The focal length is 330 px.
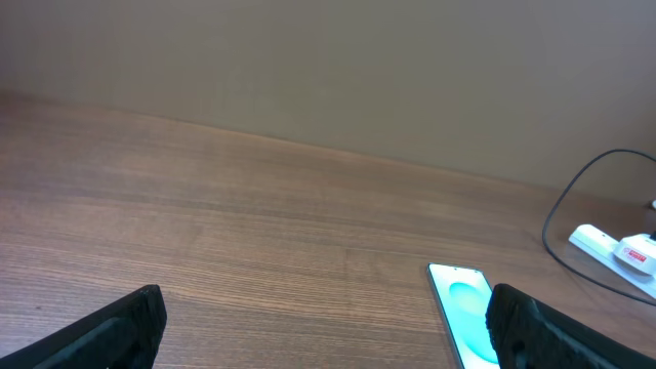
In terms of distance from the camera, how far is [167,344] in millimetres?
253

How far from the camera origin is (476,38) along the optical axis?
551mm

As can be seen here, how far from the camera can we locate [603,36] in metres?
0.55

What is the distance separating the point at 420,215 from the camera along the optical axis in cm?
49.7

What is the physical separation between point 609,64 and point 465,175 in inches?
12.00

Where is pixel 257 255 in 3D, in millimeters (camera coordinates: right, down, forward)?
(-76, 75, 355)

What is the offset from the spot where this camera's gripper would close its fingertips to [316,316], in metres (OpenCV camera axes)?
(-0.010, 0.086, 0.208)

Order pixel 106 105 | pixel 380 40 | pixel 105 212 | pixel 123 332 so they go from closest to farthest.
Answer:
pixel 123 332 < pixel 105 212 < pixel 380 40 < pixel 106 105

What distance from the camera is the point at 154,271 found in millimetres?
309

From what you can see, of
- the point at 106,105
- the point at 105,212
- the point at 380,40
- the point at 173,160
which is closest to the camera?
the point at 105,212

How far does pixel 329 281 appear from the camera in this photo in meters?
0.34

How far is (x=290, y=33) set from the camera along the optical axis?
0.54 meters

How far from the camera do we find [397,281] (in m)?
0.36

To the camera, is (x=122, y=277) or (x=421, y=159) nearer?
(x=122, y=277)

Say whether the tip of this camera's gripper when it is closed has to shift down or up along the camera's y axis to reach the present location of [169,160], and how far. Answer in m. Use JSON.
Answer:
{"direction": "up", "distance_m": 0.070}

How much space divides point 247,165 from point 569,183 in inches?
26.22

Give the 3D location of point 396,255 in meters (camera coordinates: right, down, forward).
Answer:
(0.082, 0.085, 0.402)

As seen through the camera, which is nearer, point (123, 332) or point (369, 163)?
point (123, 332)

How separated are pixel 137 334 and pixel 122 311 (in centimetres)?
1.0

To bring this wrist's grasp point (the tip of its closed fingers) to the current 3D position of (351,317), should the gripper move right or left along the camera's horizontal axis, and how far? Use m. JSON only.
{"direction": "right", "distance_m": 0.022}

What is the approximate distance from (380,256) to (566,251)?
312 millimetres

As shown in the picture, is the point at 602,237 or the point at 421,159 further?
the point at 421,159

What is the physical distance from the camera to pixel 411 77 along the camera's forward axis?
583mm

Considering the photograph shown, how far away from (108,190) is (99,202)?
27 mm

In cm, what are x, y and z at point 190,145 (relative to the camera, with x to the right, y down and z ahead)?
(-22.5, -6.6, 53.8)

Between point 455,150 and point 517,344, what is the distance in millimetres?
619

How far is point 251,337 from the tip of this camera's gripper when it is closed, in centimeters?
20.9
